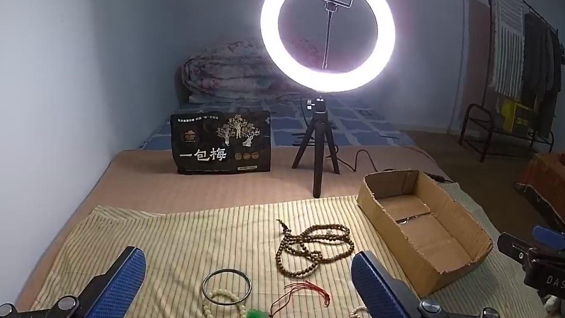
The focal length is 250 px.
Is the black bag located at (209,142) closer to the camera or farther from it than the cardboard box located at (438,243)?
A: closer B: farther
=> B
Is the black bag located at (209,142) on the right-hand or left-hand side of the cardboard box located at (438,243) in this picture?
A: left B: right
=> A
Is the black bag located at (209,142) small enough across to fit between gripper fingers set to 0.2 m?
A: Yes B: No
=> A
Hey, in this wrist-cam shot, is the black bag located at (209,142) down or up from the cardboard box located at (438,243)?
A: up B: down
=> A
